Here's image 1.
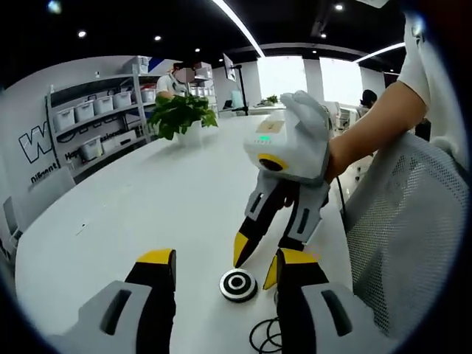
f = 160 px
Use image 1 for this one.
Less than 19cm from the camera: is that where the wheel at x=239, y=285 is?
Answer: Yes
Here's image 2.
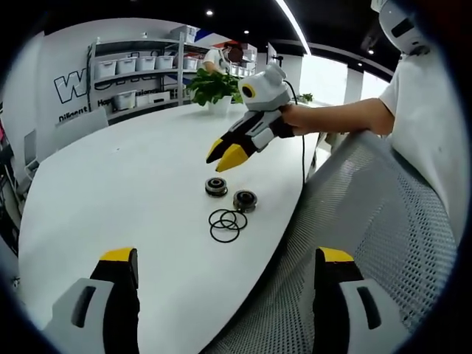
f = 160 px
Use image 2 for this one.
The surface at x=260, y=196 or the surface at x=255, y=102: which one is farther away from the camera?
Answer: The surface at x=260, y=196
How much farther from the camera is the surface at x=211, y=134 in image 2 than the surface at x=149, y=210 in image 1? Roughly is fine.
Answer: 26cm
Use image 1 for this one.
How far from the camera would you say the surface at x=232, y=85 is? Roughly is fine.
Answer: 487cm
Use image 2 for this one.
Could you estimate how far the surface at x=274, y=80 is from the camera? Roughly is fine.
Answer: 20cm
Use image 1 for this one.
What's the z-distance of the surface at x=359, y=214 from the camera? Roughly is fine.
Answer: 20cm
